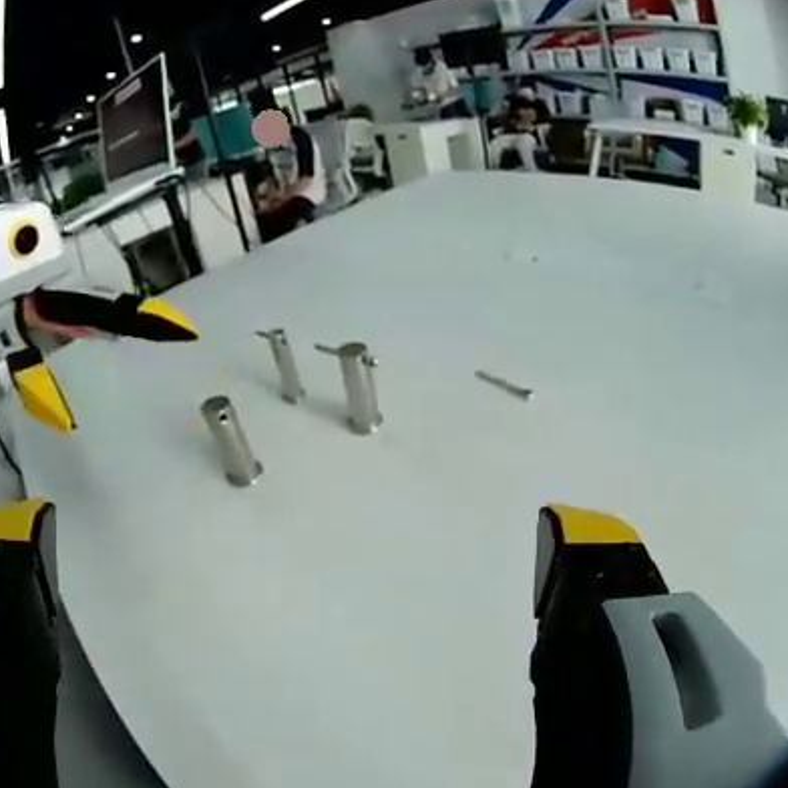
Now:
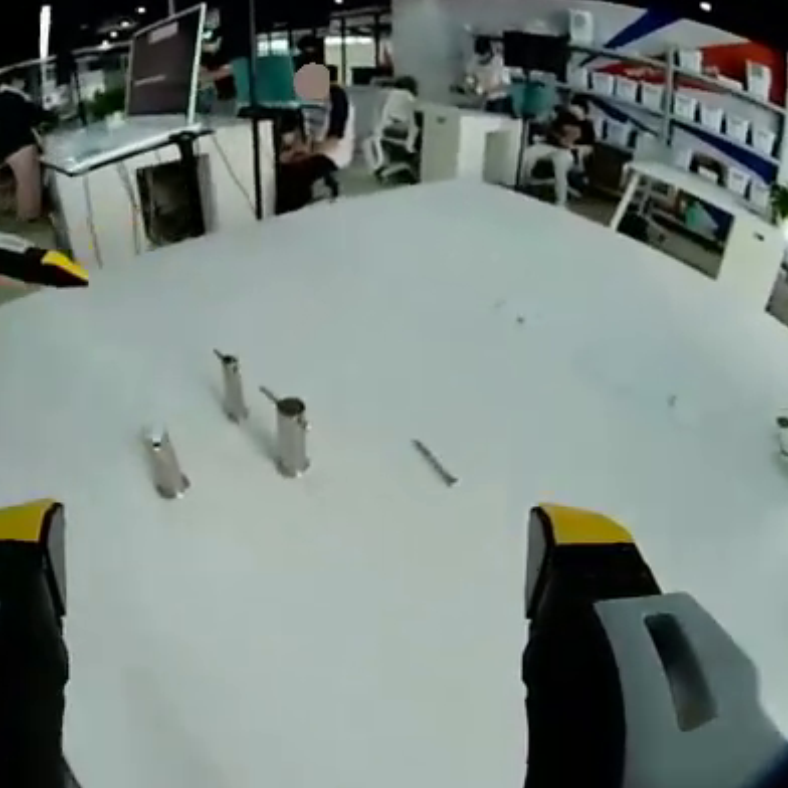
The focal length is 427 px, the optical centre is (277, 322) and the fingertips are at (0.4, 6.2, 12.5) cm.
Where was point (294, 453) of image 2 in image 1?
[364, 405]
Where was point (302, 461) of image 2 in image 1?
[374, 414]
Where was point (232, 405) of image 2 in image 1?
[286, 387]
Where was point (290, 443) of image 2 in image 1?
[358, 393]
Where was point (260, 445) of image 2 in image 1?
[325, 414]
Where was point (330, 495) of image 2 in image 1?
[412, 441]
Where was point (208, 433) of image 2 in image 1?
[268, 417]
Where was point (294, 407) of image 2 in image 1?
[355, 349]
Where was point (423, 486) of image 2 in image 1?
[501, 408]
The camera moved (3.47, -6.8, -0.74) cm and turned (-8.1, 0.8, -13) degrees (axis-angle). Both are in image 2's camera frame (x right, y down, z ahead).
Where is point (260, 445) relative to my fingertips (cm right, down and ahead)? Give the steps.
In image 1: (325, 414)
Lens distortion: small
Without the rotation = (325, 414) rotated by (8.1, -0.8, 13) degrees = (303, 360)
Disparity in y = 360 - 445 = -85 px
Pixels from centre = 360 - 322 = 38 px
Depth = (focal length * move down - pixels from centre * move ahead) / disparity = (427 * (-6.8) - 38 * (-0.74)) / (-85) = (-2903.6 - (-28.12)) / (-85) = -2875.48 / (-85) = 33.8 cm
Right of the camera: about -1.4 cm
Down from the camera: about 10.0 cm
From the fingertips = (right, down, depth) - fingertips = (-1.4, 10.0, 33.8) - (0.4, 6.2, 12.5) = (-1.8, 3.8, 21.3) cm
Would the fingertips close on that exact spot? no
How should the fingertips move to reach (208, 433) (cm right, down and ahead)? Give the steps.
In image 1: (268, 417)
Lens distortion: small
Without the rotation = (268, 417) rotated by (8.1, -0.8, 13) degrees = (248, 351)
Disparity in y = 351 - 433 = -82 px
Pixels from centre = 351 - 322 = 29 px
Depth = (focal length * move down - pixels from centre * move ahead) / disparity = (427 * (-6.8) - 29 * (-0.74)) / (-82) = (-2903.6 - (-21.46)) / (-82) = -2882.14 / (-82) = 35.1 cm
Right of the camera: about -5.9 cm
Down from the camera: about 9.4 cm
From the fingertips = (right, down, depth) - fingertips = (-5.9, 9.4, 35.1) - (0.4, 6.2, 12.5) = (-6.3, 3.2, 22.6) cm
Would the fingertips close on that exact spot? no
